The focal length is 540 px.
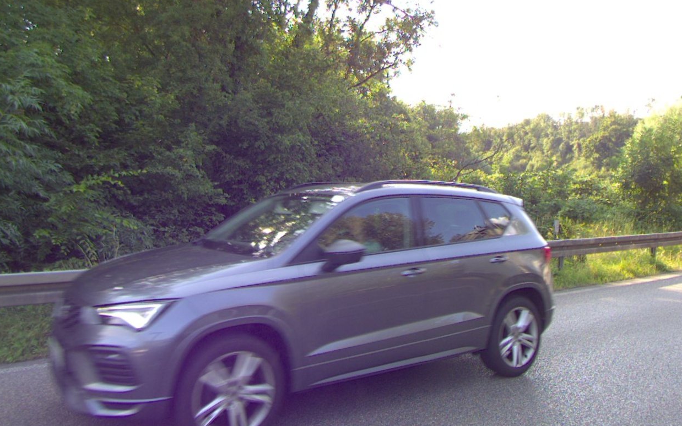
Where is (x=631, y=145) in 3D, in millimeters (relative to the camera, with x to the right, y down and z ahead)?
(9789, -2217, 18563)

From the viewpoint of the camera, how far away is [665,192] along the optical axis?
18.8 m

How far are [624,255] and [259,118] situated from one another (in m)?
9.40

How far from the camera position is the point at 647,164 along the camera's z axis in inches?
768

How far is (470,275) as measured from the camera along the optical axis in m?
4.32

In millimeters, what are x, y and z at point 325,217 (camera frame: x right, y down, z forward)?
(-159, 44, 5366)

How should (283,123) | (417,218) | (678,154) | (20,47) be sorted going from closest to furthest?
1. (417,218)
2. (20,47)
3. (283,123)
4. (678,154)

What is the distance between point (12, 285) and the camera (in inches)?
203

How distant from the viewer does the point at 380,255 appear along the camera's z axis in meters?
3.96

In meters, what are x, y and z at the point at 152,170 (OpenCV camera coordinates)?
(-4.02, -0.86, 11.42)

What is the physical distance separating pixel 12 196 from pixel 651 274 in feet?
39.4

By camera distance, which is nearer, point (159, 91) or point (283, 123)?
point (159, 91)

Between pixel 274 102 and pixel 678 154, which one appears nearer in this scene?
pixel 274 102

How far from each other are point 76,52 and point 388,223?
6.87 m

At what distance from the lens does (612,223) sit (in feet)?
56.0

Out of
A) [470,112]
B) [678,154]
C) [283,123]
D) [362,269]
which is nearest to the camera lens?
[362,269]

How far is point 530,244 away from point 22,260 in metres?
7.01

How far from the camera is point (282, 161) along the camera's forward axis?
47.8 feet

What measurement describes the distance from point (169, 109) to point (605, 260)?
11.1m

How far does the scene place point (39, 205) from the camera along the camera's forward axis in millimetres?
8559

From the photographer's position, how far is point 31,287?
5180 millimetres

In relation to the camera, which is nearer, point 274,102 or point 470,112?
point 274,102

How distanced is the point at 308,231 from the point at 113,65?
11289 millimetres
